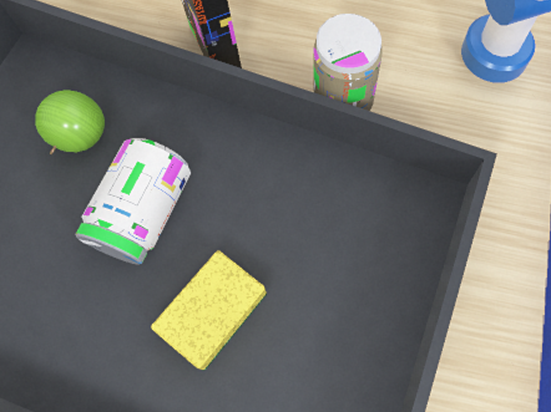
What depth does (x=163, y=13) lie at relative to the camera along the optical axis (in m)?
0.766

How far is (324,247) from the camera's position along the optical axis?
0.647 metres

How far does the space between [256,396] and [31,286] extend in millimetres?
262

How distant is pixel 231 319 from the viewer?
0.596 metres

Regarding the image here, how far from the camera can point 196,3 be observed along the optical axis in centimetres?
59.1

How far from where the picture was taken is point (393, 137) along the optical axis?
62.7 centimetres

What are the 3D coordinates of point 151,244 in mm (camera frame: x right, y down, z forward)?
(-123, 38, 618)

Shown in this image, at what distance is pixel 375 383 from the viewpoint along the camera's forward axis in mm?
597

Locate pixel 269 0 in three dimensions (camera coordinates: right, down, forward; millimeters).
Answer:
(-7, -270, 764)

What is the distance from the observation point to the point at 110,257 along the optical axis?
0.659 m

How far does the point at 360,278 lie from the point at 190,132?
26.1 centimetres

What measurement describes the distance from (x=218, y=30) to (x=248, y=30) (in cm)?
11.5

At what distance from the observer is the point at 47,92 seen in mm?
733
